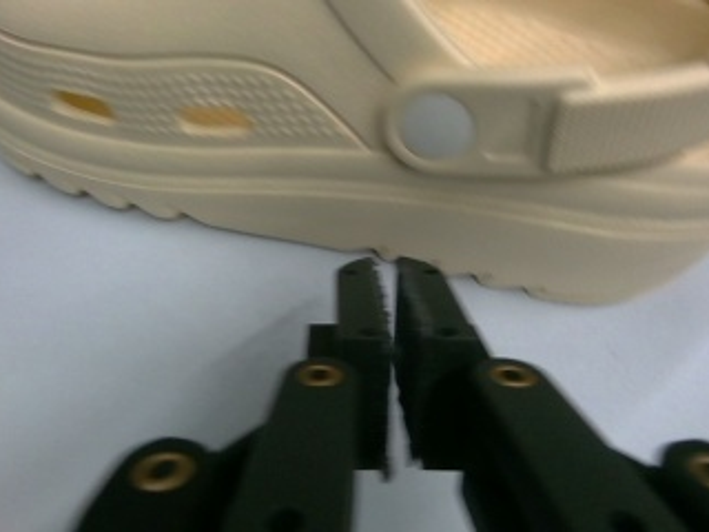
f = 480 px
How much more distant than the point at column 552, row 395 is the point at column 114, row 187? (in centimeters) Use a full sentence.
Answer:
Along the depth axis, the point at column 114, row 187 lies beyond the point at column 552, row 395 by 7.3cm.
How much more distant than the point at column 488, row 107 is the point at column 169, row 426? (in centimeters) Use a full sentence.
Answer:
Along the depth axis, the point at column 169, row 426 lies beyond the point at column 488, row 107 by 3.0cm.
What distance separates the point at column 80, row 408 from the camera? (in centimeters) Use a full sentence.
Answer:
The camera depth at the point at column 80, row 408 is 12.6cm.
